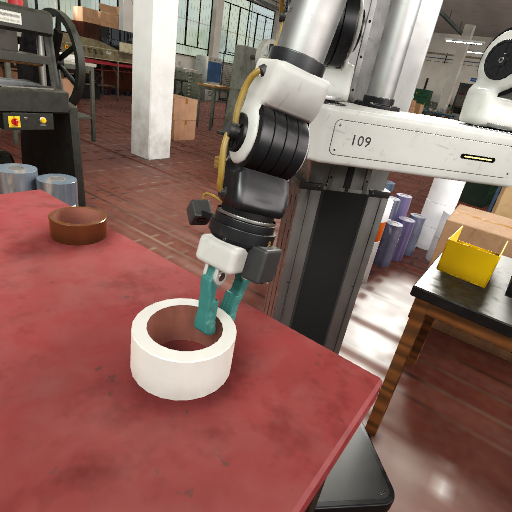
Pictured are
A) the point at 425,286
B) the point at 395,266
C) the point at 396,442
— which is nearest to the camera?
the point at 425,286

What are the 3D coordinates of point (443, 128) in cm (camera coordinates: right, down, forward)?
(28.0, -19.0, 56.8)

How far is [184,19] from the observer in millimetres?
12058

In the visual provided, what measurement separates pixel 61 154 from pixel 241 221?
287.8cm

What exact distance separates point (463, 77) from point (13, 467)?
20.401 metres

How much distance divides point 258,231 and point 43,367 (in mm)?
262

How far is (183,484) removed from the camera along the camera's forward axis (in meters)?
0.306

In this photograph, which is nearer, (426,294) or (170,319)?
(170,319)

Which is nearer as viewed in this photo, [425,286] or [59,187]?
[425,286]

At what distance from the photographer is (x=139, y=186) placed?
11.543 ft

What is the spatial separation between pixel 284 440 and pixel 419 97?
65.189ft

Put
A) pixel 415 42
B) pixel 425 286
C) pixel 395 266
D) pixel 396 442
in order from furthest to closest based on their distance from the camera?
pixel 395 266
pixel 396 442
pixel 425 286
pixel 415 42

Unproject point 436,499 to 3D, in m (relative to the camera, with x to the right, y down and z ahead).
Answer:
(0.567, 0.764, 1.194)

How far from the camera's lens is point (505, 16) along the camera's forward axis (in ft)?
39.470

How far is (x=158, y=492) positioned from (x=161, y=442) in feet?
0.145

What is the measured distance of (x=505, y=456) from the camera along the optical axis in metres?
1.387

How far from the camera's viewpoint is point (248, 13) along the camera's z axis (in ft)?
46.378

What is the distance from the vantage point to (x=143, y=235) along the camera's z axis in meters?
2.586

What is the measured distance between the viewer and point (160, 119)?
4334 mm

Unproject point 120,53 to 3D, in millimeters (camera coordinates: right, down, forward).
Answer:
(-3034, -4534, 8517)

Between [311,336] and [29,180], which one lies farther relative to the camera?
[29,180]

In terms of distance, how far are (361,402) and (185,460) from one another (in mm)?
199

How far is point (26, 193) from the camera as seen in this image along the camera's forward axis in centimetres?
80.6
